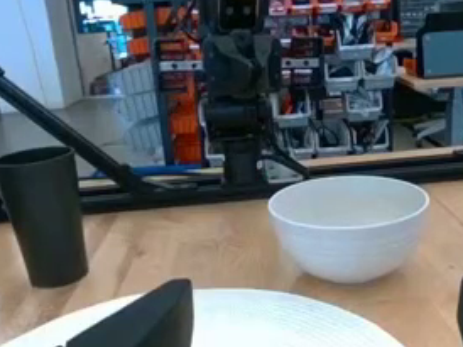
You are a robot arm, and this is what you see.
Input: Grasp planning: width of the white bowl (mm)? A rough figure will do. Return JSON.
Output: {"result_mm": 125}
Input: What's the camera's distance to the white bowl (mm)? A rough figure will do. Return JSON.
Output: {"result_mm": 574}
